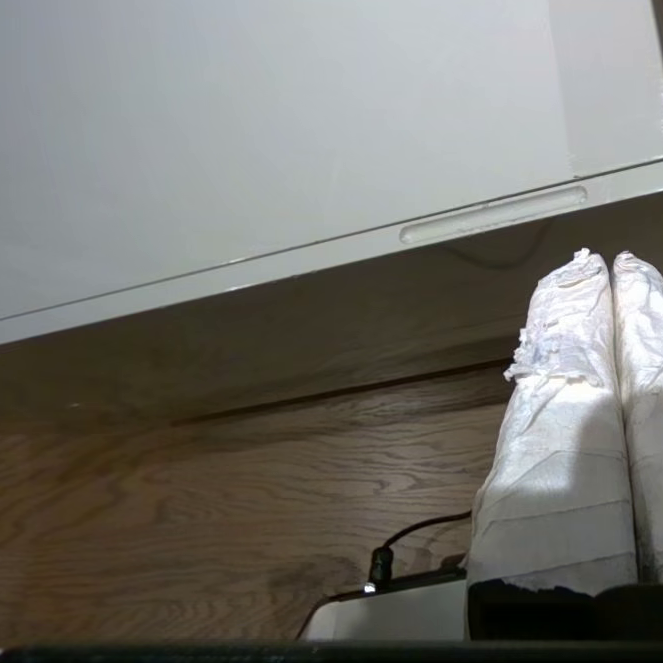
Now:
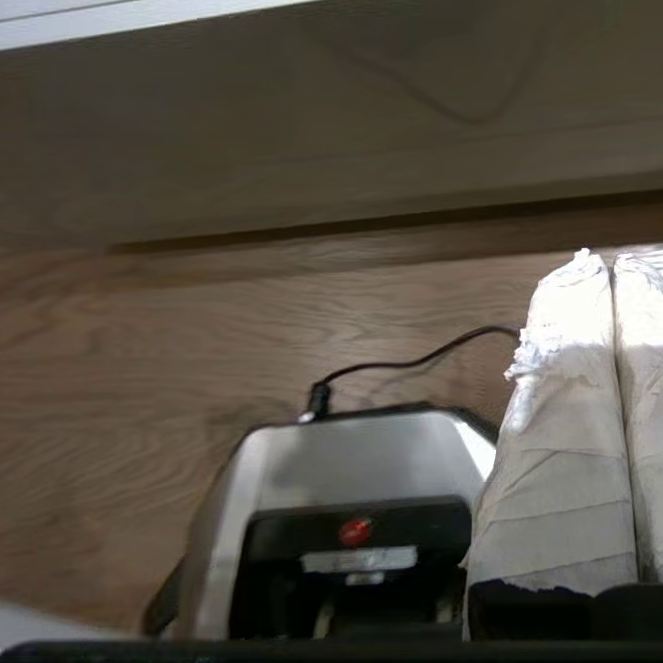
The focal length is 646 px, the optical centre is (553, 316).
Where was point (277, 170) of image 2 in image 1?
[331, 357]
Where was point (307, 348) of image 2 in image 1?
[363, 502]
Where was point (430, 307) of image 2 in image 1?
[478, 451]
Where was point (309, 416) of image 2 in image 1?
[372, 586]
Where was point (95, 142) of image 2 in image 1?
[170, 361]
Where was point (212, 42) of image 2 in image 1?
[279, 292]
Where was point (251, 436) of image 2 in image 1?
[319, 610]
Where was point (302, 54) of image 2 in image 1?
[357, 288]
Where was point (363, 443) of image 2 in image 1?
[428, 611]
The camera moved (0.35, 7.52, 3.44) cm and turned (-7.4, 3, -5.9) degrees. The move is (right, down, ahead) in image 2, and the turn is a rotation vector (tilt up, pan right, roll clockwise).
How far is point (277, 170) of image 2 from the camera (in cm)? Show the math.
Match in image 1: (331, 357)
Lens distortion: small
Corrected for the turn = (331, 357) rotated by (7.4, -3, 5.9) degrees = (293, 248)
Parallax in y = 248 - 170 = 78 px
Pixels from centre = 248 - 316 = -68 px
Depth = (focal length · move down - pixels from centre · move ahead) / parallax = (646 · 7.52 - (-68) · 3.44) / 78 = (4857.92 - (-233.92)) / 78 = 5091.84 / 78 = 65.3 cm
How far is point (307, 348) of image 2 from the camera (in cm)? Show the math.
Match in image 1: (363, 502)
Lens distortion: small
Corrected for the turn = (363, 502) rotated by (7.4, -3, 5.9) degrees = (317, 395)
Parallax in y = 395 - 348 = 47 px
Pixels from centre = 395 - 316 = 79 px
Depth = (focal length · move down - pixels from centre · move ahead) / parallax = (646 · 7.52 - 79 · 3.44) / 47 = (4857.92 - 271.76) / 47 = 4586.16 / 47 = 97.6 cm
